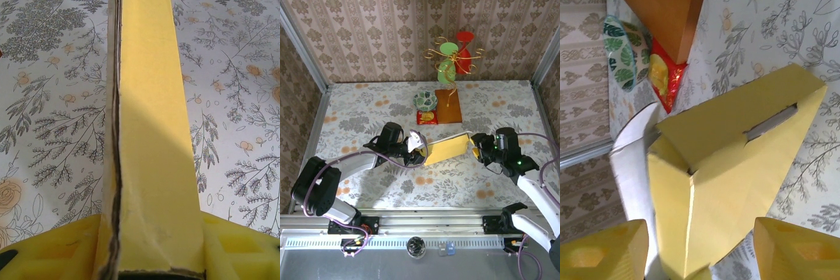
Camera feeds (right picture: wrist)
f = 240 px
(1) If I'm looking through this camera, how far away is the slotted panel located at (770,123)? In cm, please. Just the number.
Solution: 14.4
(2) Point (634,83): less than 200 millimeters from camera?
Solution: No.
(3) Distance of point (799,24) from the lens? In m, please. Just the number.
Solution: 0.192
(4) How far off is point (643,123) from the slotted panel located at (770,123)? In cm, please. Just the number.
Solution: 7.5
